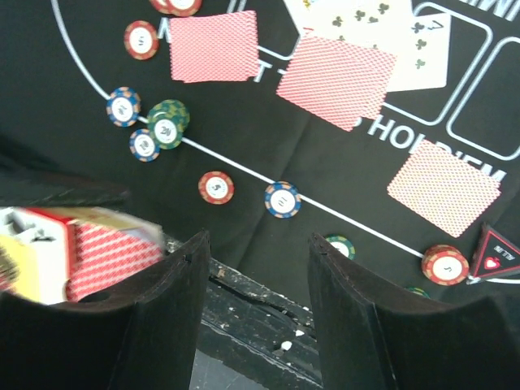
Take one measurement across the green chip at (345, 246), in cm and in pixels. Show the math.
Real span ≈ 3.5 cm
Endpoints: (331, 235), (354, 254)
Span in the image = √((354 − 331)² + (254 − 235)²) = 30 px
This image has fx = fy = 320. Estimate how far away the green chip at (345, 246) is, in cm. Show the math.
Depth = focal length × real span ÷ span in the image = 320 × 3.5 ÷ 30 = 37.3 cm
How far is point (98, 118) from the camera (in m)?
0.399
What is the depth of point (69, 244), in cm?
11.3
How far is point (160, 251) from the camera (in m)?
0.115
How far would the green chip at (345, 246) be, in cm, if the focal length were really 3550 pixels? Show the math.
Depth = focal length × real span ÷ span in the image = 3550 × 3.5 ÷ 30 = 414.2 cm
